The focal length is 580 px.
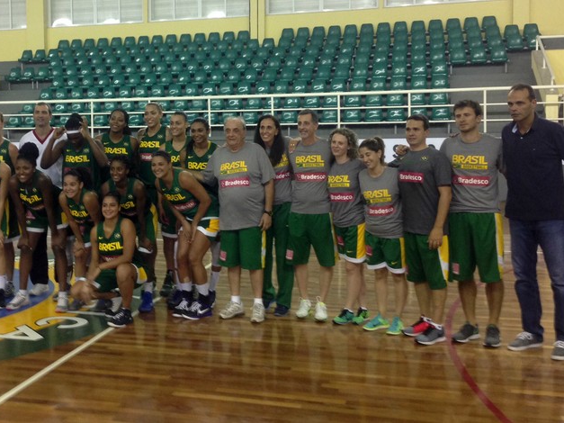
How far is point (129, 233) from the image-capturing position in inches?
174

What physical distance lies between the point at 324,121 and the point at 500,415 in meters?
9.47

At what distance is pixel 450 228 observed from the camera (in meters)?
3.88

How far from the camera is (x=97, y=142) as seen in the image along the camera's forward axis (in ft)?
16.4

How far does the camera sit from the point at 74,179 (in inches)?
175

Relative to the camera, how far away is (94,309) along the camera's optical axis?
4.75 metres

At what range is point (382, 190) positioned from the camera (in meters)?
4.04

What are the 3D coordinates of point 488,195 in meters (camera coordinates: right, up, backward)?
(1.33, 0.10, -3.75)

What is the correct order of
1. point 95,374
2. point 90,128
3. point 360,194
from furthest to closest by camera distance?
point 90,128 → point 360,194 → point 95,374

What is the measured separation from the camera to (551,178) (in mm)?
3542

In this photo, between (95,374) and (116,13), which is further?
(116,13)

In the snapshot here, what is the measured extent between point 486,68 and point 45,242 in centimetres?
1130

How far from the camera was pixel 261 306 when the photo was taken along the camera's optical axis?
445 cm

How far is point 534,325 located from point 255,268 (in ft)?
6.53

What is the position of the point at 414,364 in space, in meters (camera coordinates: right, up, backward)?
(0.81, -0.93, -3.55)

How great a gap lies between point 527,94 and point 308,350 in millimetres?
2106

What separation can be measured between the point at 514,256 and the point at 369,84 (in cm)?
976

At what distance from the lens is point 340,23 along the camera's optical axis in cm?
1567

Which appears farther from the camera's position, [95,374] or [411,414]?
[95,374]

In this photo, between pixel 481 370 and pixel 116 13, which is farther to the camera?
pixel 116 13

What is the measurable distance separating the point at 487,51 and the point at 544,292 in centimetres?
976

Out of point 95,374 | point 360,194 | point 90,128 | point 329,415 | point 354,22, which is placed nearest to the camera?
point 329,415

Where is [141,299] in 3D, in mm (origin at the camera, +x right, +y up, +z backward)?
(-1196, -748, -4903)
